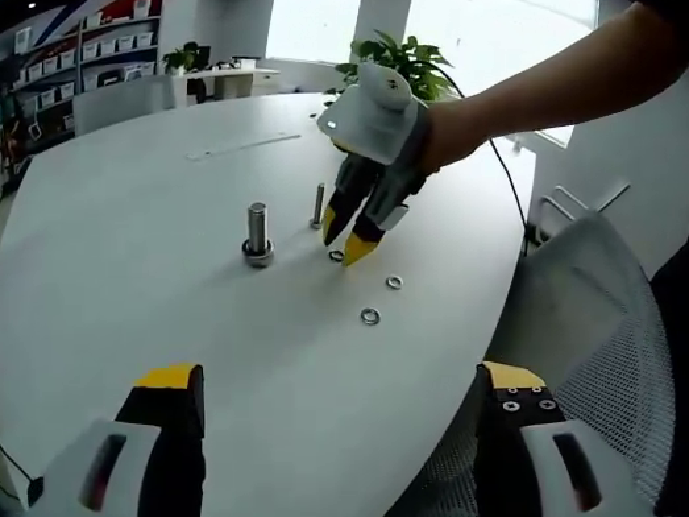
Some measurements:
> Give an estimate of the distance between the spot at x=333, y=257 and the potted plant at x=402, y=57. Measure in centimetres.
approx. 84.1 cm
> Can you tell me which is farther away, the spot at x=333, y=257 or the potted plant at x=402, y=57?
the potted plant at x=402, y=57
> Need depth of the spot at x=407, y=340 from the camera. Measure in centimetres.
approx. 24.9 cm
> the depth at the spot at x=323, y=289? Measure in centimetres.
approx. 27.9 cm
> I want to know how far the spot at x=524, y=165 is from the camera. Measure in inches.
approx. 40.9 in
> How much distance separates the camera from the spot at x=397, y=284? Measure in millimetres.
approx. 304 mm
